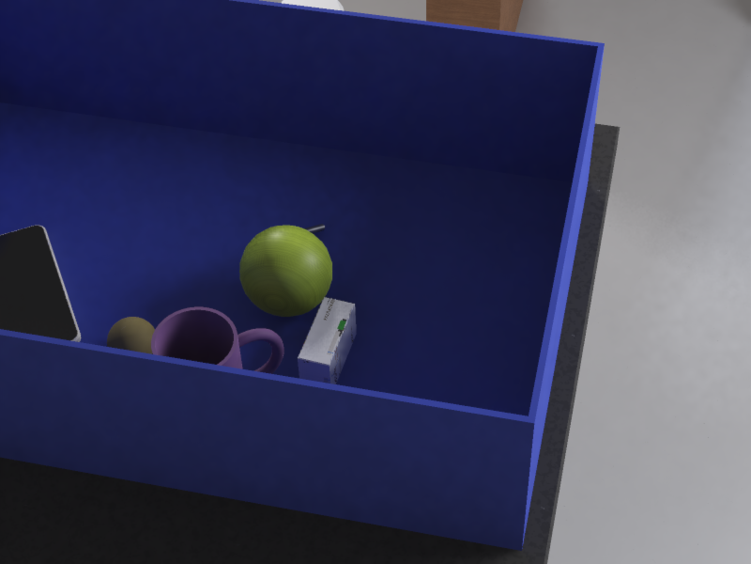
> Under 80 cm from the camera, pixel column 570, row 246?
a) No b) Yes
a) No
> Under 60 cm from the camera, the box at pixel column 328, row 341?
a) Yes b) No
b) No
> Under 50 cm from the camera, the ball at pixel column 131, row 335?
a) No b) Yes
a) No
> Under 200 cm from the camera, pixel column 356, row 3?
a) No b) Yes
a) No
